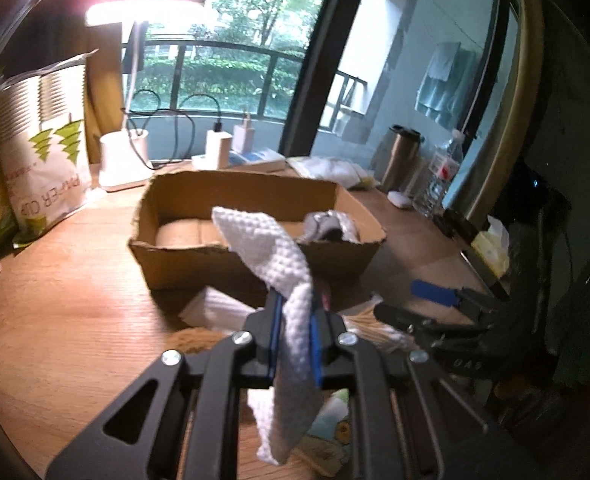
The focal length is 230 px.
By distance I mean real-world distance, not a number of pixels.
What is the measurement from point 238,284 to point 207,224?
106 millimetres

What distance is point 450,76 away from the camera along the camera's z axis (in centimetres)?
107.5

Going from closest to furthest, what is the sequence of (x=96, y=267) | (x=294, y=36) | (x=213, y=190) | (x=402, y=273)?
(x=96, y=267)
(x=213, y=190)
(x=402, y=273)
(x=294, y=36)

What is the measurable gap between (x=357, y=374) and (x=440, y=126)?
6.417 ft

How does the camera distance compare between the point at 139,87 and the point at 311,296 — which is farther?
the point at 139,87

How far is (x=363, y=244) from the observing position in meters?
0.233

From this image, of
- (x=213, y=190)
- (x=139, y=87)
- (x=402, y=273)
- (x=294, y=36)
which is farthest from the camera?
(x=294, y=36)

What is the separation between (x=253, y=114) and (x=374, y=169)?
345mm

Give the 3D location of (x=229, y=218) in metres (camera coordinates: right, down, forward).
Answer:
(-0.030, -0.010, 0.104)

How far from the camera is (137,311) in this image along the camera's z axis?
0.560 ft

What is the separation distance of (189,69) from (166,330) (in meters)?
0.544

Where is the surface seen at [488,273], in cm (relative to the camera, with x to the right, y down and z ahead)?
(42.1, 7.5, 36.9)

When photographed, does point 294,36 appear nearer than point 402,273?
No

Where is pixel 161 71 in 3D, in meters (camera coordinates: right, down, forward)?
(-0.307, -0.388, 0.362)

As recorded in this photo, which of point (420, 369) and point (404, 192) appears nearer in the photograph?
point (420, 369)

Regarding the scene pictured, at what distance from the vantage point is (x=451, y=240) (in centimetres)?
44.8

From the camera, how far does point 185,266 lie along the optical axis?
17.9 cm

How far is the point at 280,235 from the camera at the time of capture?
0.108 metres

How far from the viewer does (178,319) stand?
0.183 meters

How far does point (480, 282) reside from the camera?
34.9 cm

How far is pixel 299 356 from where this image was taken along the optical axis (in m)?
0.088

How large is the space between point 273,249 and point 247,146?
0.386m

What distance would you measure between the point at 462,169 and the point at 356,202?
97.6 cm
